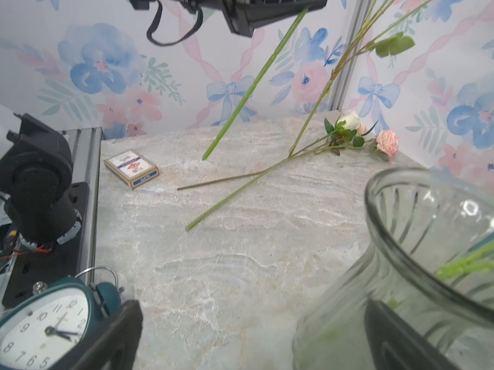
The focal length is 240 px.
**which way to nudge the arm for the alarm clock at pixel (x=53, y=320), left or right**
Left

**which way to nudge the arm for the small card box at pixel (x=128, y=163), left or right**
Left

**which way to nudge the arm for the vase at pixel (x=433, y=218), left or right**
Right

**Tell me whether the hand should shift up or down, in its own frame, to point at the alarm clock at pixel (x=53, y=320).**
Down

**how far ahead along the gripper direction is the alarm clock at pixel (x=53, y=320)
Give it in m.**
About 0.086 m

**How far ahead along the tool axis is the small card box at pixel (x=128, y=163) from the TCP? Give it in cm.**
About 36.1 cm

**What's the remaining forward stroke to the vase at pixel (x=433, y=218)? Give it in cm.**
About 6.9 cm

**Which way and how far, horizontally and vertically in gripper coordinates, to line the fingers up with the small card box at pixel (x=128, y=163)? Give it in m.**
0.233 m left / 0.097 m down

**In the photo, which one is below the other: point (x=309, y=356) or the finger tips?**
Point (x=309, y=356)

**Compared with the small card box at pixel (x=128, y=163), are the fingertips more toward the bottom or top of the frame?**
Bottom

